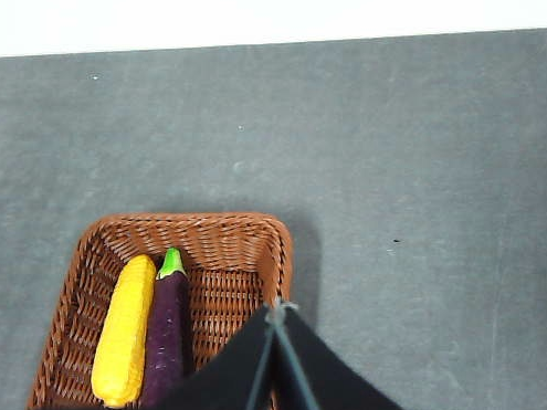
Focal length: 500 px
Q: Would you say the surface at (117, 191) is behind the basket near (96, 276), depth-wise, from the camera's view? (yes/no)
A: Yes.
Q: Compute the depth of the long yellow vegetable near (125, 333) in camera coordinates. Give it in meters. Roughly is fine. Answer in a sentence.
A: The distance between the lens and the long yellow vegetable near (125, 333) is 0.41 m.
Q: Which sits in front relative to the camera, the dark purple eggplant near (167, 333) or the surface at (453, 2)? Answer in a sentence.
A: Of the surface at (453, 2) and the dark purple eggplant near (167, 333), the one nearer the lens is the dark purple eggplant near (167, 333).
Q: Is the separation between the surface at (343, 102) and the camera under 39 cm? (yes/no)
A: No.
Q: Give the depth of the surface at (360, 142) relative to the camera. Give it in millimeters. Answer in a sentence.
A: In this image, the depth of the surface at (360, 142) is roughly 547 mm.
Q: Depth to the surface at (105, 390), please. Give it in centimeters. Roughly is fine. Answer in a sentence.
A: The depth of the surface at (105, 390) is 39 cm.
